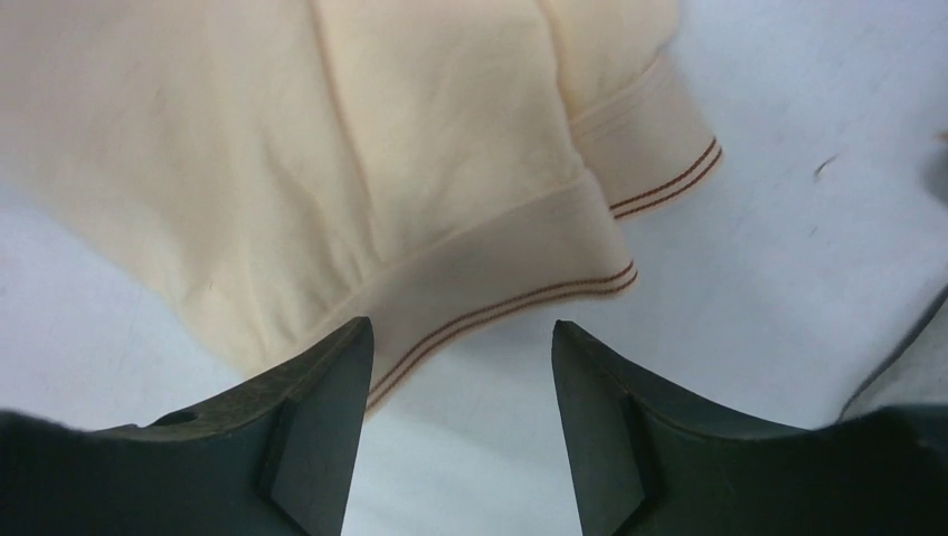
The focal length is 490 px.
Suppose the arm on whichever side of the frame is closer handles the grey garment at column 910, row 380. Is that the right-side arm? yes
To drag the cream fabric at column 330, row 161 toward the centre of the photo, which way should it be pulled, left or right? right
